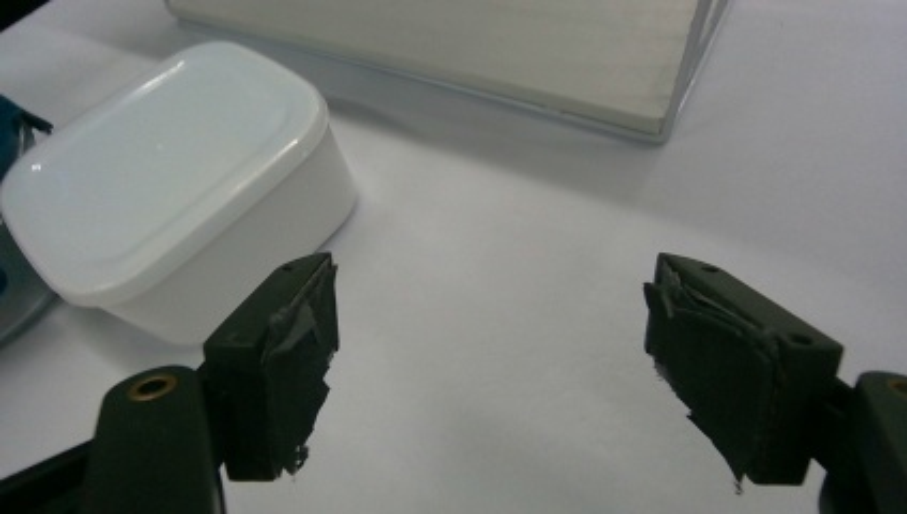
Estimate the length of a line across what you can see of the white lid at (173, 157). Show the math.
Physical size ≈ 12.3 cm
Endpoints: (32, 263), (287, 72)
Apparent size = √((287 - 32)² + (263 - 72)²) = 319 px
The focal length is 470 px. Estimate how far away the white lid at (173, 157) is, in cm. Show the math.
Distance = focal length × physical size / apparent size = 470 × 12.3 / 319 = 18.1 cm
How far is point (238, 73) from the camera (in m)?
0.214
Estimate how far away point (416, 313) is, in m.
0.207
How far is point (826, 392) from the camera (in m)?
0.066
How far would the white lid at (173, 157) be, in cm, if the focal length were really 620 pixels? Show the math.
Distance = focal length × physical size / apparent size = 620 × 12.3 / 319 = 23.9 cm
